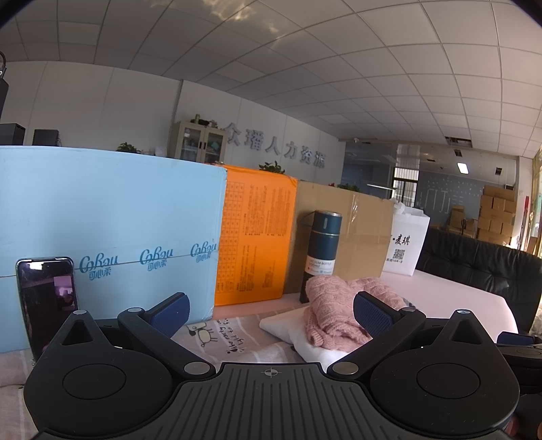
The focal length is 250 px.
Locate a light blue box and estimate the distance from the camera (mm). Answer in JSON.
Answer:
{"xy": [108, 230], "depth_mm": 267}

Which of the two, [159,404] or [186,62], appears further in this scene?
[186,62]

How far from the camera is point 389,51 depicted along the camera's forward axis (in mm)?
1916

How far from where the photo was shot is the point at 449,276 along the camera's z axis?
1.540 metres

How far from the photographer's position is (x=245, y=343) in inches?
15.84

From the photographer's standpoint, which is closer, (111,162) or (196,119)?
(111,162)

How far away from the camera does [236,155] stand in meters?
4.324

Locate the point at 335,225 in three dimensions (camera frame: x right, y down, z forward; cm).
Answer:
(14.0, -1.6, 55.5)

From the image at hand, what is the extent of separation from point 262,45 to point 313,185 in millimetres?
2623

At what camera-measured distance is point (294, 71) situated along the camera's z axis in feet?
9.413

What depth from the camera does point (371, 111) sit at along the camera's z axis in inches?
146.82

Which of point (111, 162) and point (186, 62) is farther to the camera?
point (186, 62)

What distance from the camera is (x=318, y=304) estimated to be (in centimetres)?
36.5

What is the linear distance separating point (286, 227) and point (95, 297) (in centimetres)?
41.7

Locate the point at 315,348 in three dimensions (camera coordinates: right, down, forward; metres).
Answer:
(0.061, 0.165, 0.328)

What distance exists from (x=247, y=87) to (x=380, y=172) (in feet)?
13.344

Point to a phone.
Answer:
(46, 301)

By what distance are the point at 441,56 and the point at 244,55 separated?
227.0cm

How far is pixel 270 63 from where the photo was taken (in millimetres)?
2735
